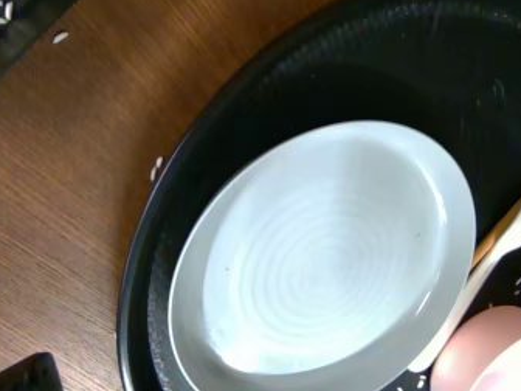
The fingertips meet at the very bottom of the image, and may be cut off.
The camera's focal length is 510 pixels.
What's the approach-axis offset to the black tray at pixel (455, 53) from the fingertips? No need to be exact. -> 210 mm
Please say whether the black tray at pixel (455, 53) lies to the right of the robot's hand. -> yes
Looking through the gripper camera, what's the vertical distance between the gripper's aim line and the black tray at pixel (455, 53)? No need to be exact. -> 23 mm up
